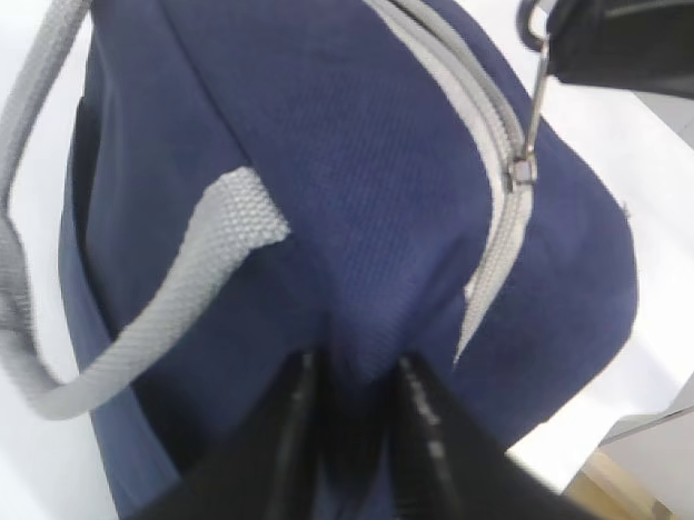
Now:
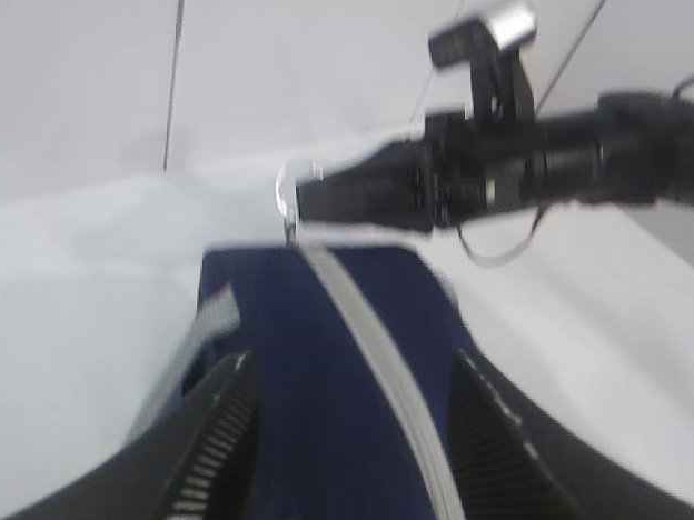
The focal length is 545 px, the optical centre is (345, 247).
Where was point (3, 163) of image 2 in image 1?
out of view
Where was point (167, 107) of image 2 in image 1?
out of view
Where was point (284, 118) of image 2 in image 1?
out of view
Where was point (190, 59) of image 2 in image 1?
out of view
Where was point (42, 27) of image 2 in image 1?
out of view
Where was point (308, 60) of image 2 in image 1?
out of view
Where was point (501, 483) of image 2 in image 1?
on the gripper
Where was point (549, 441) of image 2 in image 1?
on the gripper
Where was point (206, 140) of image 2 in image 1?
out of view
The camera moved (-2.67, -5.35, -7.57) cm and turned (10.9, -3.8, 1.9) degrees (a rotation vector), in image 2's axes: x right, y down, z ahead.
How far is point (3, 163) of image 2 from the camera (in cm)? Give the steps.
Match in image 1: out of view, so can't triangulate
Depth ≈ 49.0 cm
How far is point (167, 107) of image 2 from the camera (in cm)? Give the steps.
Match in image 1: out of view, so can't triangulate
Depth ≈ 55.7 cm
